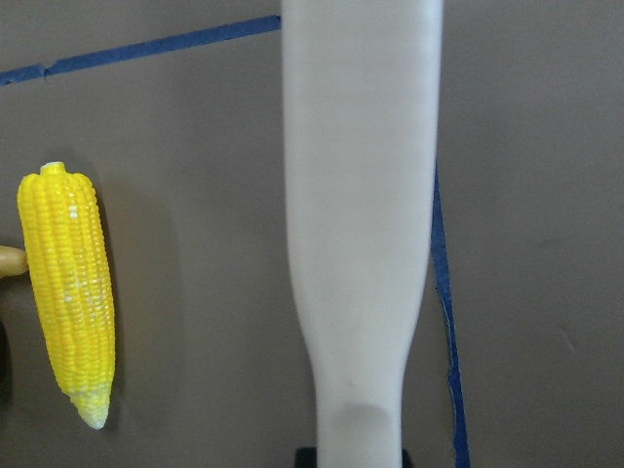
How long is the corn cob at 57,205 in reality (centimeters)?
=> 19 centimeters
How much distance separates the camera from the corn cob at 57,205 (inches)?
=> 12 inches
